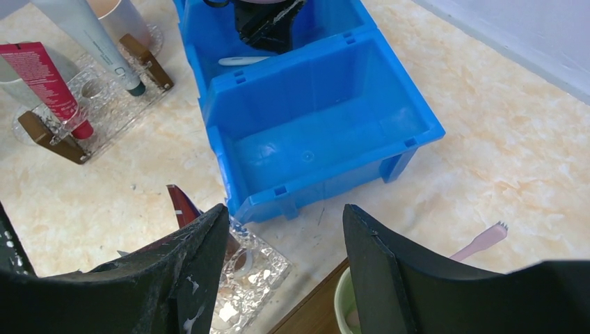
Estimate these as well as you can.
How far is the red tube @ (25, 56) displaced sideways from the gripper fingers? No need to be exact. Answer in a sentence.
Relative to the jaws, the side-to-side position of the red tube @ (25, 56) is 30 centimeters left.
Robot, how far forward along the tool axis is the red tube @ (25, 56) from your fingertips? No need to be exact. Answer in a sentence.
The gripper's remaining advance to be level with the red tube @ (25, 56) is 24 centimeters.
Determine whether the pale tube @ (76, 15) is positioned to the right of the gripper in the frame.
no
how far in front of the tool tip is the pale tube @ (76, 15), along the approach
No need to be exact. Answer in a sentence.
The forward offset of the pale tube @ (76, 15) from the gripper's fingertips along the approach axis is 28 centimeters.
Are my fingertips within 22 centimeters of the toothbrush @ (492, 236)?
yes
